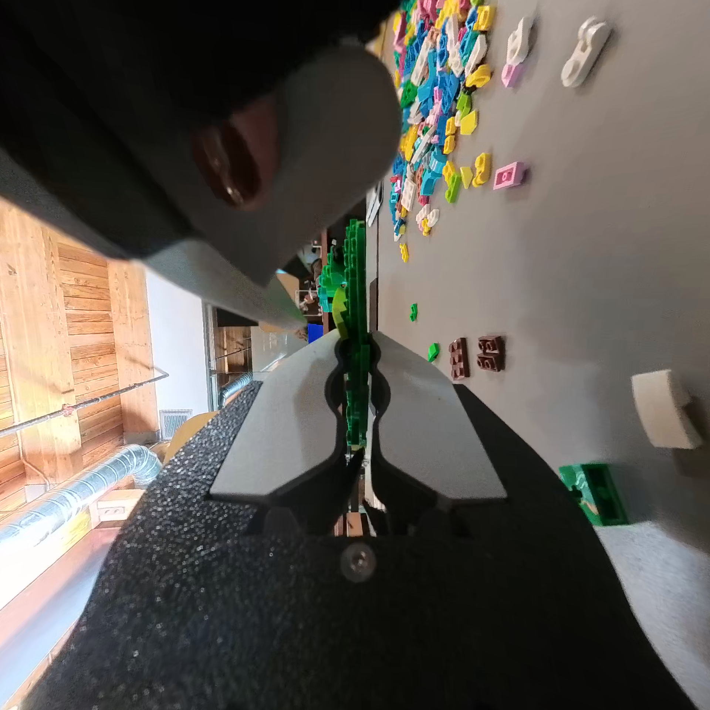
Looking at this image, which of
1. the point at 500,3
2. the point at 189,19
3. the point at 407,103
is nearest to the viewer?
the point at 189,19

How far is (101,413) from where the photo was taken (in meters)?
3.409

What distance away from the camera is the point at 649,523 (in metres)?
0.076

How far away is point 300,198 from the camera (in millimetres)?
62

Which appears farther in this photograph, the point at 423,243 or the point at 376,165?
the point at 423,243

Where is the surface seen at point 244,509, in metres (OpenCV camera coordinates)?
(-0.023, 0.032, 0.061)

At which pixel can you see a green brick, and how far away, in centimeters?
[593, 493], 8.3 centimeters

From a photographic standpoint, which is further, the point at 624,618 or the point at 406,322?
the point at 406,322

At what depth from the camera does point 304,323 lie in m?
0.104

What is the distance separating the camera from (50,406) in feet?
8.246

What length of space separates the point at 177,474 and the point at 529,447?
0.084 m

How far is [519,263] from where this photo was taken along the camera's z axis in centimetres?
12.7

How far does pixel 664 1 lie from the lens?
71 millimetres

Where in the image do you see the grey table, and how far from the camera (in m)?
(557, 307), 0.106 m

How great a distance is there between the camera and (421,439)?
76 millimetres

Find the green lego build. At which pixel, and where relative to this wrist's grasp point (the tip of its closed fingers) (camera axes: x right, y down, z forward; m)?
(355, 292), offset (0.000, -0.014, -0.034)

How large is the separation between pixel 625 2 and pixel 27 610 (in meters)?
3.427

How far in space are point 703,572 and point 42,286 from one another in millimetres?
3557

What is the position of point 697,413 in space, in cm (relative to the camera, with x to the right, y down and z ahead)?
(7.5, 1.3, 6.6)

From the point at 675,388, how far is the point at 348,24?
0.302 feet
